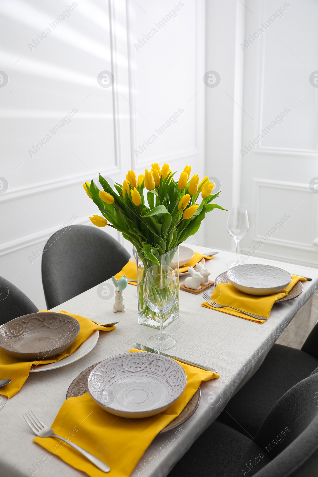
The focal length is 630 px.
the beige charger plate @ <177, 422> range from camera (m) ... 1.29
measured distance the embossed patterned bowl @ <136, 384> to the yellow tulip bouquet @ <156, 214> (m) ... 0.41
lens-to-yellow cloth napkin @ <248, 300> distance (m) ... 1.76
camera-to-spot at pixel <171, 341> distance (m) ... 1.60
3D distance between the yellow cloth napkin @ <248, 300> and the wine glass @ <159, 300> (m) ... 0.32
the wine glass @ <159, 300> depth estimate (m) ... 1.55
